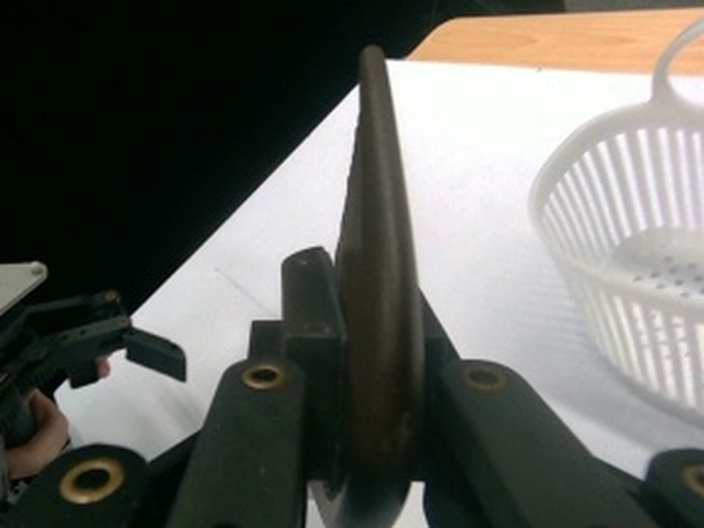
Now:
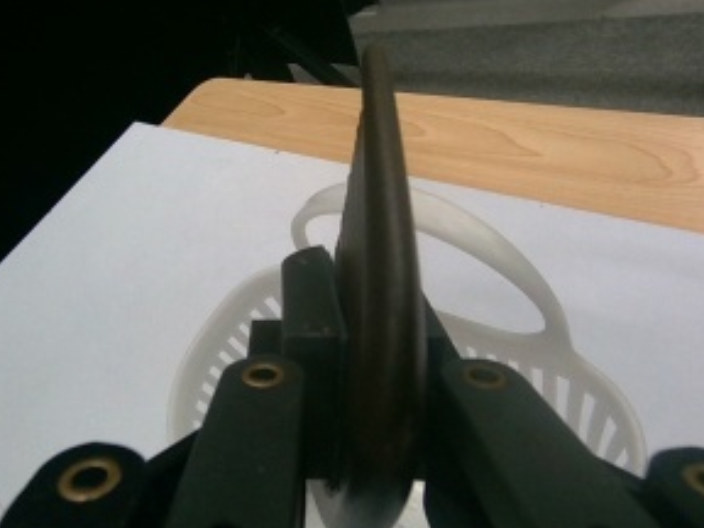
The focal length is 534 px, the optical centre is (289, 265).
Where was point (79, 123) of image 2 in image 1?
[286, 86]
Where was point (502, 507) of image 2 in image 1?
on the gripper
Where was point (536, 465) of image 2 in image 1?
on the gripper
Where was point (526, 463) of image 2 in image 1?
on the gripper
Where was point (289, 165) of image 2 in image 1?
[553, 80]
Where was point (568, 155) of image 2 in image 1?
out of view
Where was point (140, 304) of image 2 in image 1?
[411, 198]
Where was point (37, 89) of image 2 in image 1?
[256, 54]
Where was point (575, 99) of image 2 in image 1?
out of view
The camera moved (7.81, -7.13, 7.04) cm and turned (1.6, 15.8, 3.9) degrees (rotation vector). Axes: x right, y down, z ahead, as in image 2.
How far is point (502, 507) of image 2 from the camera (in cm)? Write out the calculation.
Same point in image 1: it moves with the camera, so can't triangulate
Depth by eye ≈ 5.4 cm
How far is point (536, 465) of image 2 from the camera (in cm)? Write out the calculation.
Same point in image 1: it moves with the camera, so can't triangulate
Depth by eye ≈ 5.6 cm
